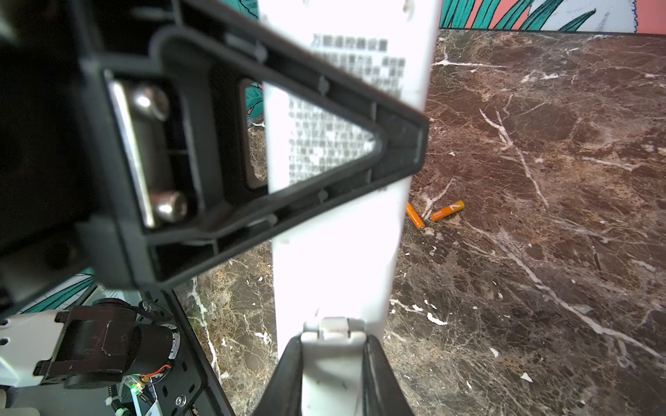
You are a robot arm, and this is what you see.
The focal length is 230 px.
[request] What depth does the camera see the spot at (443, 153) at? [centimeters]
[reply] 35.3 centimeters.
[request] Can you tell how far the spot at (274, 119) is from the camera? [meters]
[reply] 0.068 meters.
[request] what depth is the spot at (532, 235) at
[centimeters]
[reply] 26.7 centimeters.
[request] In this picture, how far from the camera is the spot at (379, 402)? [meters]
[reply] 0.061 meters.
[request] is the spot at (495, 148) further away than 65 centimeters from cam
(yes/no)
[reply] No.
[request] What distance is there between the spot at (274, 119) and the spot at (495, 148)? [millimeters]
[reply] 364 millimeters.
